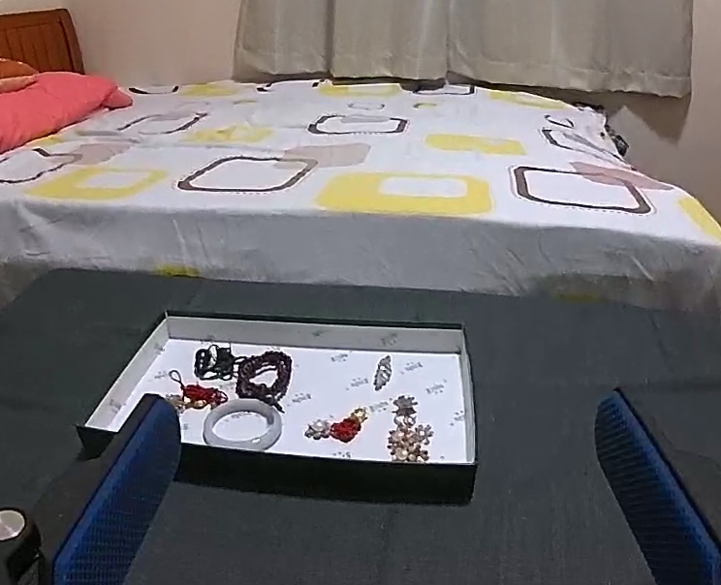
Determine whether the spot at pixel (526,418) or the spot at pixel (651,130) is closer to the camera.
The spot at pixel (526,418) is closer.
Determine whether the spot at pixel (603,544) or the spot at pixel (108,174) is closer to the camera.
The spot at pixel (603,544) is closer.
Determine whether the spot at pixel (86,202) or the spot at pixel (80,165) is closer to the camera.
The spot at pixel (86,202) is closer.
In the actual world, the spot at pixel (86,202) is how far from the spot at pixel (526,418)?
They're about 75.6cm apart.
What is the depth value of the spot at pixel (256,101)?
Depth: 178.3cm.
